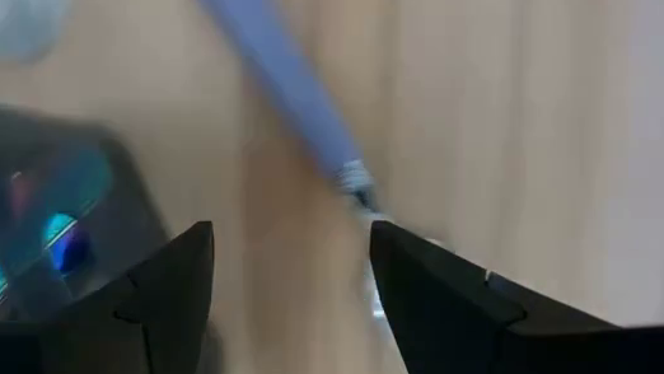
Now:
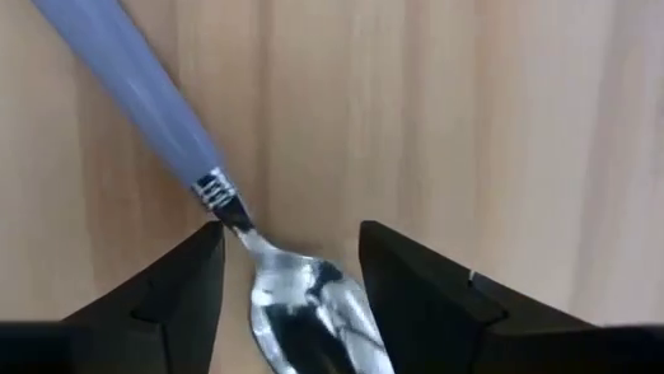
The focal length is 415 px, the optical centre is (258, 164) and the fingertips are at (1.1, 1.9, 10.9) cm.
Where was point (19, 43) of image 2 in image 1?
[197, 50]
